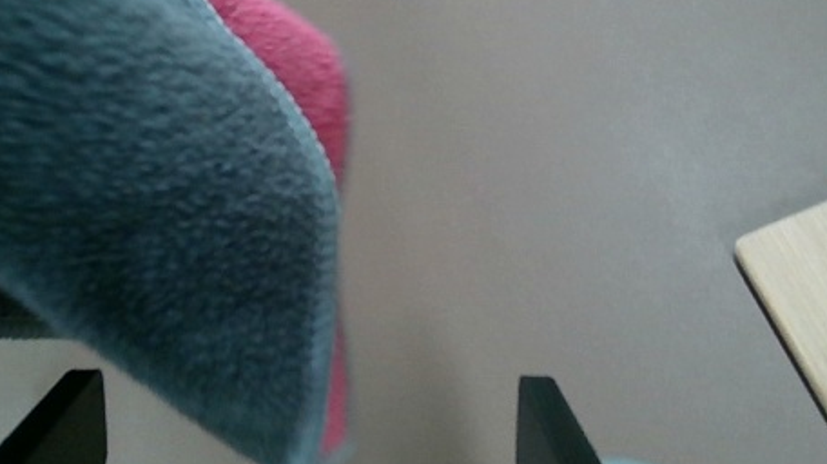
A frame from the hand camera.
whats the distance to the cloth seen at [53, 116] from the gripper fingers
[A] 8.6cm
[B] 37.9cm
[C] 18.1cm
A
